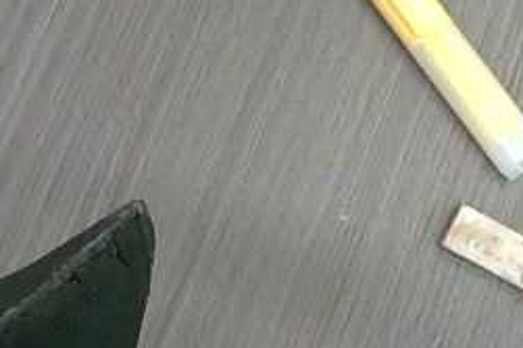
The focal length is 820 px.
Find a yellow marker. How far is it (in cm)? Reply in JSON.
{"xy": [421, 23], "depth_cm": 35.8}
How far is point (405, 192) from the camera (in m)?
0.362
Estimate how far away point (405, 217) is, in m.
0.360
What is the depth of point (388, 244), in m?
0.358
